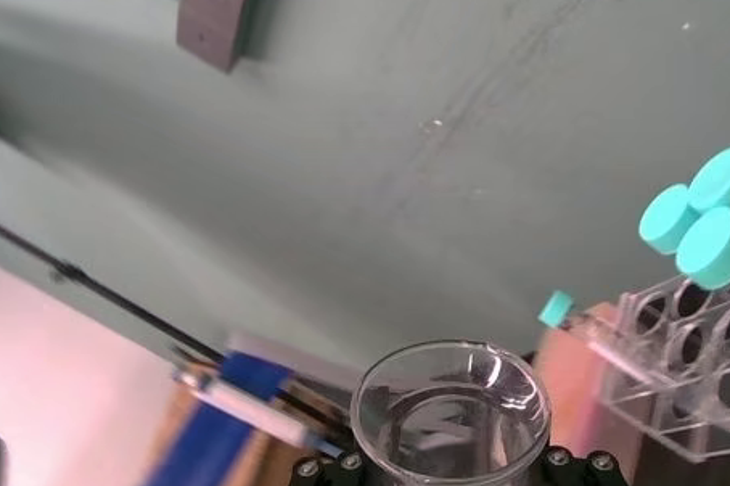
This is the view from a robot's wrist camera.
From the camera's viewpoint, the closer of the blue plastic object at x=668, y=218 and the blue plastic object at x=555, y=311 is the blue plastic object at x=668, y=218.
